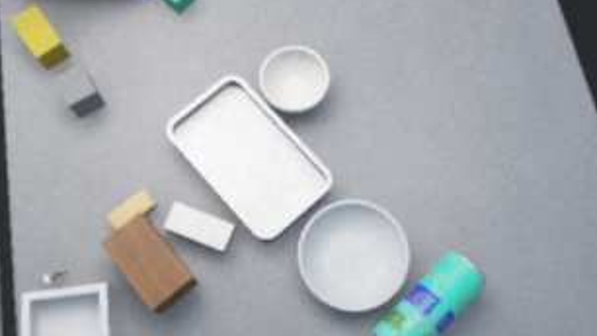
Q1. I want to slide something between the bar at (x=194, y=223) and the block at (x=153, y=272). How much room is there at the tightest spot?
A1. 0.3 in.

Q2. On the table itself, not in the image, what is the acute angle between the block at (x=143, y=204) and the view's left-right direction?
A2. 40°.

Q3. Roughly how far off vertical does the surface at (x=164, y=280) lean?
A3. 89°.

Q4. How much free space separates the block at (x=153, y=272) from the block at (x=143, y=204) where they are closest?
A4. 0.3 in.

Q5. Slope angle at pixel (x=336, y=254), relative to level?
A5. 0°.

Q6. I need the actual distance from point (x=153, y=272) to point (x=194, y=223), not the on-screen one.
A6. 3.0 in.

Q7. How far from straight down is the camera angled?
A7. 17°.

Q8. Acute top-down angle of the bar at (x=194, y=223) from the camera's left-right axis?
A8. 22°.

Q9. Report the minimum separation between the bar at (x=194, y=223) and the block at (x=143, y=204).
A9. 0.9 in.

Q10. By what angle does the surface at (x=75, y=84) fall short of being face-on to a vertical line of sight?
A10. 1°.

